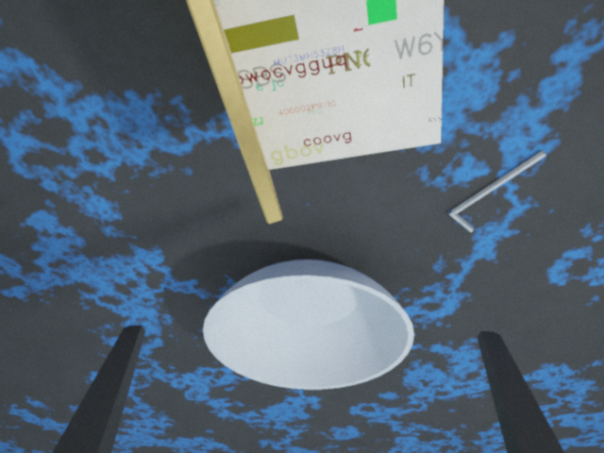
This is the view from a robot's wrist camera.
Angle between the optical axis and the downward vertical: 44 deg
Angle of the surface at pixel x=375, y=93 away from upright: 90 deg
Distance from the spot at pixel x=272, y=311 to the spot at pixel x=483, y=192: 14.9 cm
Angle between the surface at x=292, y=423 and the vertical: 90 deg
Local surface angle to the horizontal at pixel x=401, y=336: 66 deg
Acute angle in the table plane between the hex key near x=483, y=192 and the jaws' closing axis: 49 deg
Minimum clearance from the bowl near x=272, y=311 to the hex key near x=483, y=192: 5.1 cm
